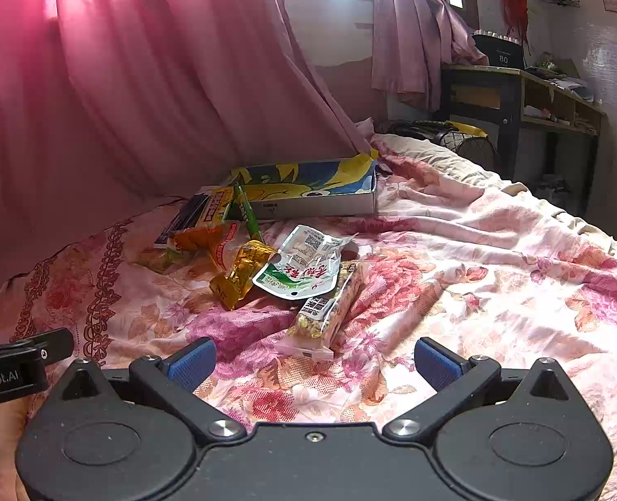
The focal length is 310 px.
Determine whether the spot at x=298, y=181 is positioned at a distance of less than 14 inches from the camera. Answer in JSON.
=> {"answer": false}
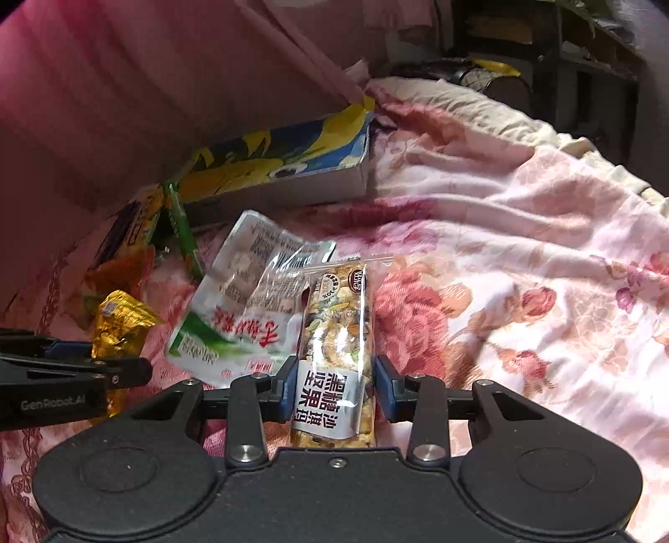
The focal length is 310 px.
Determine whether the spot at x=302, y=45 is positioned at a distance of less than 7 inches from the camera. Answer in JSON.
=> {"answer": false}
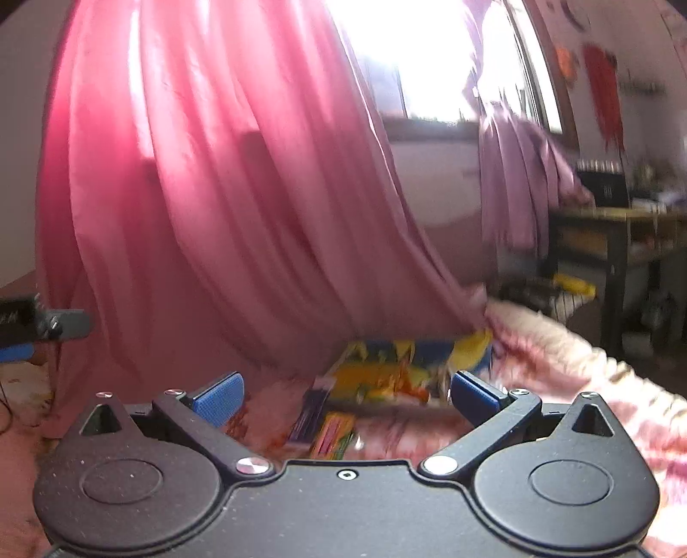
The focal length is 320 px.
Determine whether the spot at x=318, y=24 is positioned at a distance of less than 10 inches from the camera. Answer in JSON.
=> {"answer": false}
